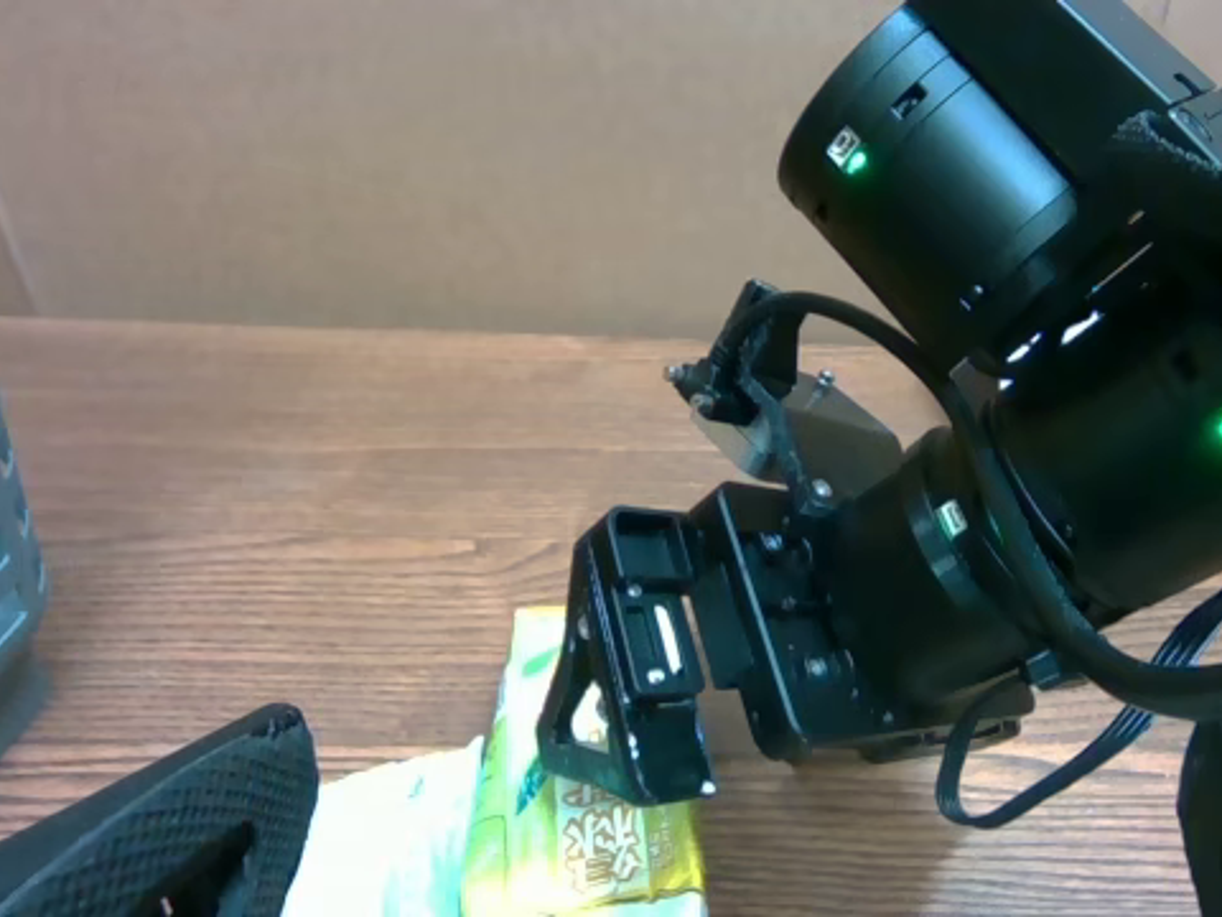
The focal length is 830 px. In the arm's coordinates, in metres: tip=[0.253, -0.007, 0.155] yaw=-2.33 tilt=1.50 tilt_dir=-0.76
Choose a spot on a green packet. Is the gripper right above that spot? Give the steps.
Green packet: pixel (594, 829)
Spot straight below the gripper: below the picture
Error right in the picture ≈ -0.026 m
Error up in the picture ≈ 0.065 m
Picture right, in the arm's axes = (cos(yaw), sin(yaw)) = (cos(-2.33), sin(-2.33)) = (-0.688, -0.725)
Picture up, in the arm's axes = (-sin(yaw), cos(yaw)) = (0.725, -0.688)
Move = error right · picture right + error up · picture up = -0.026 · (-0.688, -0.725) + 0.065 · (0.725, -0.688) = (0.065, -0.026) m
New position = tip + move = (0.253, -0.007) + (0.065, -0.026) = (0.318, -0.033) m
Length of the move = √(0.065² + (-0.026)²) = 0.070 m
Lined up (within 0.02 m)? 0.070 ≥ 0.02, so no
